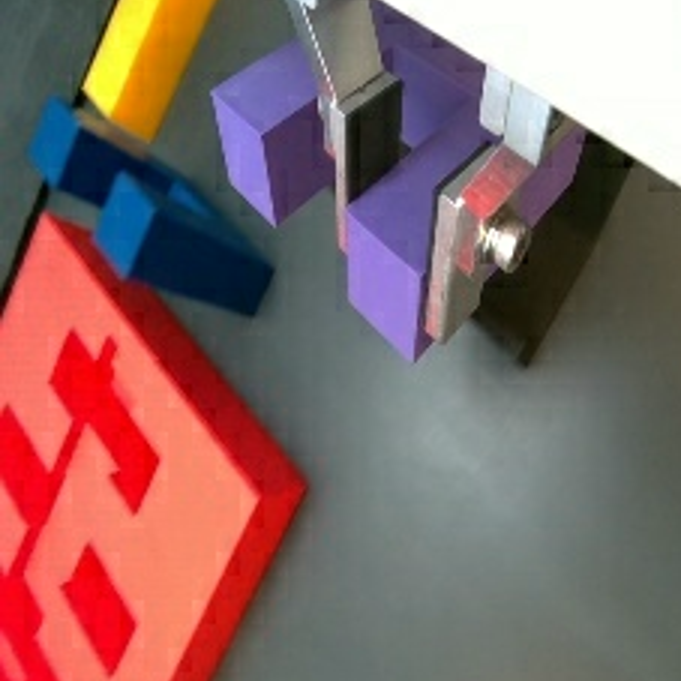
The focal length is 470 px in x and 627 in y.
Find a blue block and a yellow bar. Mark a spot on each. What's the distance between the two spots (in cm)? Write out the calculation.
Blue block: pixel (175, 241), depth ~ 23.8 cm
Yellow bar: pixel (157, 28), depth ~ 32.5 cm
Offset in the image plane ~ 13.9 cm
Depth offset = 32.5 - 23.8 = 8.7 cm
Distance = sqrt(offset in the image plane**2 + depth offset**2) = sqrt(13.9**2 + 8.7**2) = 16.4 cm
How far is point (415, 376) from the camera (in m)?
0.271
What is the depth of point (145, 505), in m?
0.273
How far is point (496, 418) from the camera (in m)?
0.252
